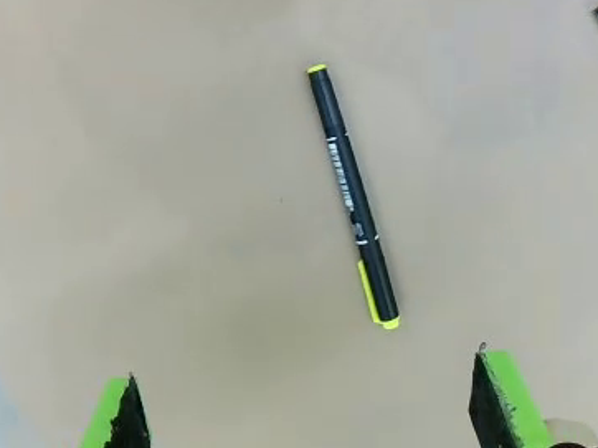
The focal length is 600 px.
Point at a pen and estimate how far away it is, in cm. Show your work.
Position in the image: (370, 265)
Opposite edges: (319, 64), (388, 328)
Apparent size = √((388 − 319)² + (328 − 64)²) = 273 px
Actual size ≈ 13.4 cm
Depth = focal length × actual size ÷ apparent size = 600 × 13.4 ÷ 273 = 29.5 cm
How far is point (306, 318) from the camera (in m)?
0.30
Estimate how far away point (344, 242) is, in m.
0.29
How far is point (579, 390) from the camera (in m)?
0.30
